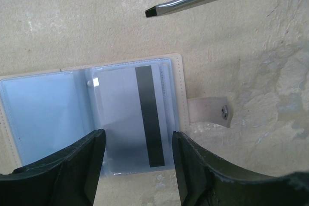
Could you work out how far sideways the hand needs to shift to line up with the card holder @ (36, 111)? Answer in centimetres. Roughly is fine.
The left-right offset of the card holder @ (36, 111) with respect to the end effector is 8 centimetres to the left.
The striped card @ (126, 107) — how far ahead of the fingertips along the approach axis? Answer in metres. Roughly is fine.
Measured along the approach axis, the fingertips are short of the striped card @ (126, 107) by 0.02 metres.
